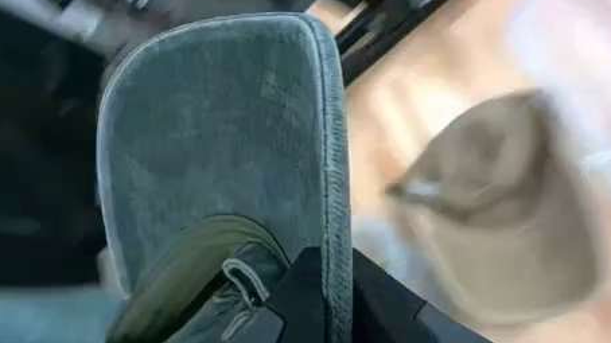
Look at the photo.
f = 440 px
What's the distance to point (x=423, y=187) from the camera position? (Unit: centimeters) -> 47.4
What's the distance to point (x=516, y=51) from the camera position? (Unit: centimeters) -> 49.1
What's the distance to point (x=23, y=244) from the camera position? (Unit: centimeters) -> 231.2
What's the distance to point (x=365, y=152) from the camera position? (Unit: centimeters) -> 59.2
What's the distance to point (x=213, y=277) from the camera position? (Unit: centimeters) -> 16.0
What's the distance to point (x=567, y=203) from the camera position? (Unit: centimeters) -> 41.4
